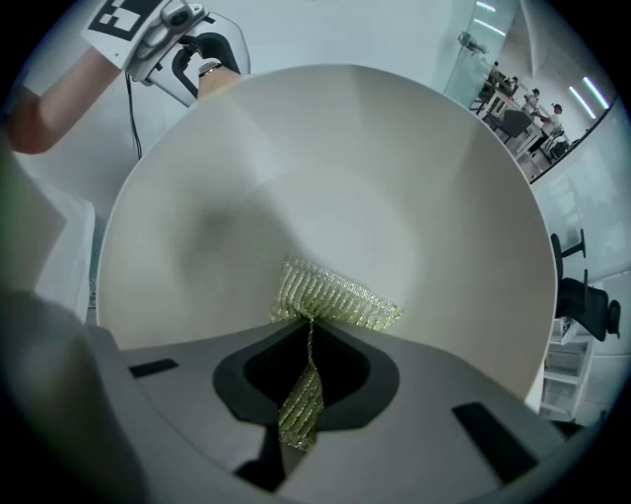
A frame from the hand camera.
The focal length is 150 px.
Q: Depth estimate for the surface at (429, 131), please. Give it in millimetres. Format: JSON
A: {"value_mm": 175}
